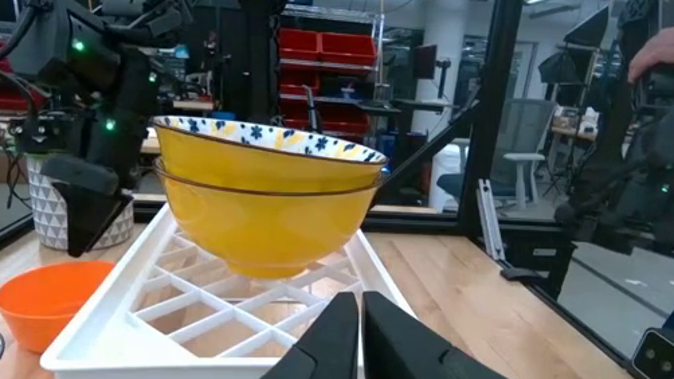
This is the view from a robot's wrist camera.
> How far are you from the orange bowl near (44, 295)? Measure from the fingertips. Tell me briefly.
About 43.3 centimetres.
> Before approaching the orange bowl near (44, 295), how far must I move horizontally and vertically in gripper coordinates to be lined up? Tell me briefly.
Shift 28.8 centimetres to the left and 14.4 centimetres down.
